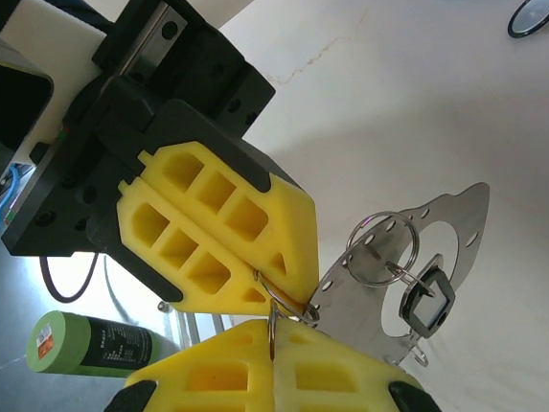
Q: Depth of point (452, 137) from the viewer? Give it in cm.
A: 31.9 cm
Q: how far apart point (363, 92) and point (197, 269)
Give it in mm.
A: 327 mm
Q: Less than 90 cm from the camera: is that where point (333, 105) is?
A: yes
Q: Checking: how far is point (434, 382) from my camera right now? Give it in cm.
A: 25.4 cm
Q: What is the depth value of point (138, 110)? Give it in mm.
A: 111 mm
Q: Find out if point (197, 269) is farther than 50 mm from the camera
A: yes
